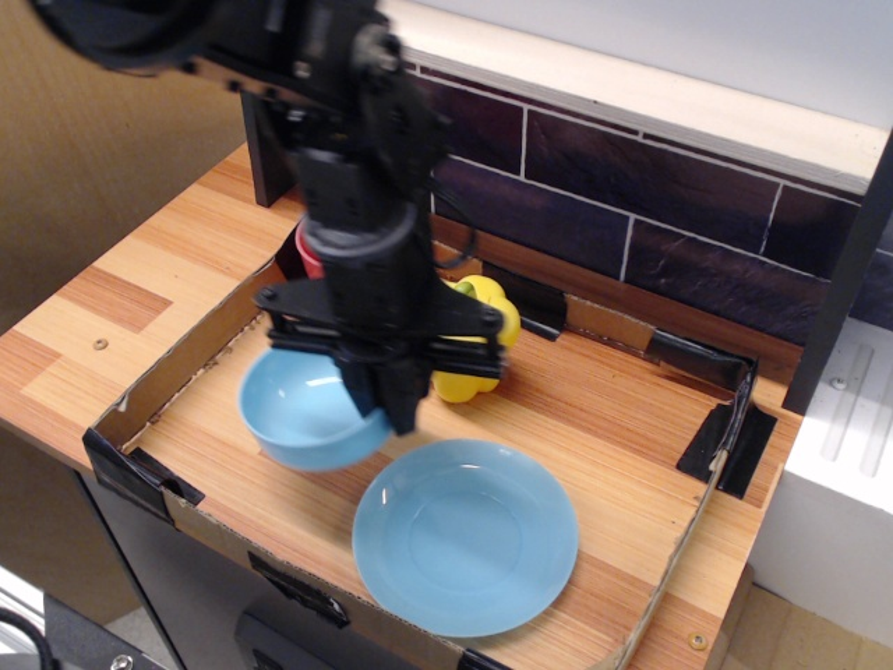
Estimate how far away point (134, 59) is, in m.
0.182
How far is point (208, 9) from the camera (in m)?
0.177
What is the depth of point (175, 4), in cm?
17.4
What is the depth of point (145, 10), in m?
0.173
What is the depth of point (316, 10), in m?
0.222
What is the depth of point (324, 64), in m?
0.231
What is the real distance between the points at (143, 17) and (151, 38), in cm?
0.6
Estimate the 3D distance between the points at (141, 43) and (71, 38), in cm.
1.6
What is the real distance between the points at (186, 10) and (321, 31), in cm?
5.1
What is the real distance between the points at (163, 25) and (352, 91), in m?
0.078
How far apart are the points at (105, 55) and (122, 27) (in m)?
0.013
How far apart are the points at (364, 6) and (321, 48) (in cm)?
2.5
